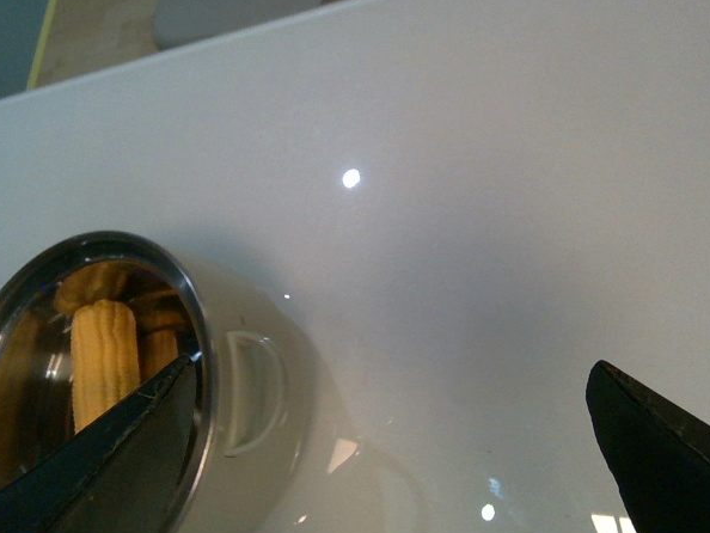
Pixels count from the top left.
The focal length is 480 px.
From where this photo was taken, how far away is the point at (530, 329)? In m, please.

approximately 0.356m

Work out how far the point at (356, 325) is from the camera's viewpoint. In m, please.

approximately 0.401m

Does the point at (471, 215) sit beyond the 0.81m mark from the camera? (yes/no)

no

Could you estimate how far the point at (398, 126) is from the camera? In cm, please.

approximately 45.3cm

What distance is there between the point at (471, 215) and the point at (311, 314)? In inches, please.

approximately 6.4in

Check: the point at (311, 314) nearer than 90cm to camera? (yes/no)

yes

